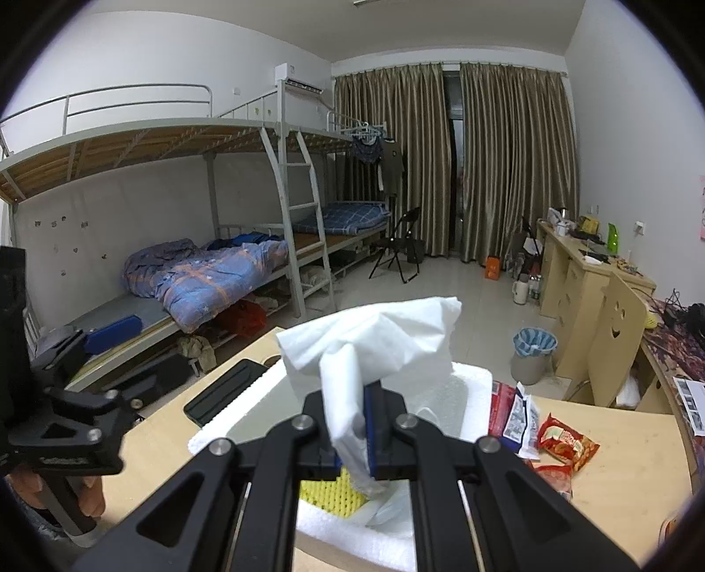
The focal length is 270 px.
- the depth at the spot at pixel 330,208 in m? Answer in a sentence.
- The spot at pixel 330,208 has a depth from the camera of 3.37 m.
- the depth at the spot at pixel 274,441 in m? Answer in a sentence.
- The spot at pixel 274,441 has a depth from the camera of 0.07 m.
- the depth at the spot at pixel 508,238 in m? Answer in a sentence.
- The spot at pixel 508,238 has a depth from the camera of 2.82 m.
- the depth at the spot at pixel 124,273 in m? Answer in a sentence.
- The spot at pixel 124,273 has a depth from the camera of 1.45 m.
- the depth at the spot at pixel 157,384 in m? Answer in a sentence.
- The spot at pixel 157,384 has a depth from the camera of 0.10 m.
